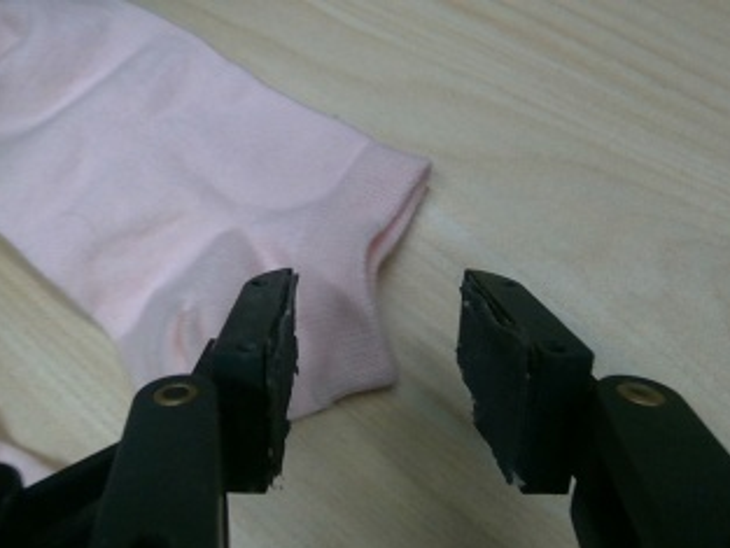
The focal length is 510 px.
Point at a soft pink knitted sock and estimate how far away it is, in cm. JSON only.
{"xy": [159, 178], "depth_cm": 13.0}
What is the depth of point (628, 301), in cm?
12.1
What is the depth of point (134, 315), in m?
0.125
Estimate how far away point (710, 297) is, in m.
0.119
